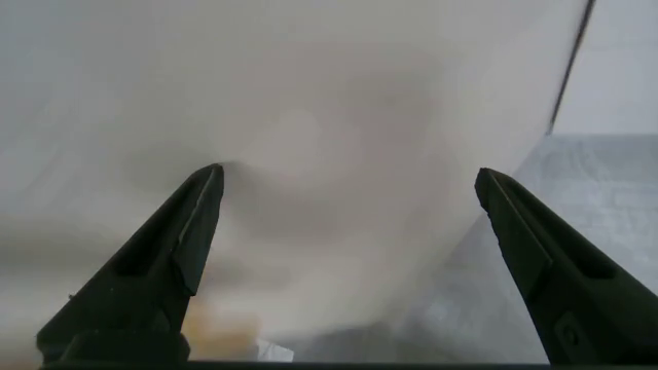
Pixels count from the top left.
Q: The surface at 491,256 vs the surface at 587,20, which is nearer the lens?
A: the surface at 587,20
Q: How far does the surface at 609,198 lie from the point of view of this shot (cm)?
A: approximately 58.0 cm
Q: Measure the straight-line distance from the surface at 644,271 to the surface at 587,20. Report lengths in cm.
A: approximately 43.0 cm
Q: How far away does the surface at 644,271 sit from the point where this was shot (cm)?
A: approximately 52.9 cm
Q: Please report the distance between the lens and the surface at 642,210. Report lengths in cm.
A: approximately 55.4 cm
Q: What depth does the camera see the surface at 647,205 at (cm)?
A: approximately 55.3 cm
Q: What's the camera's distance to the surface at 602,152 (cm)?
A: approximately 60.5 cm
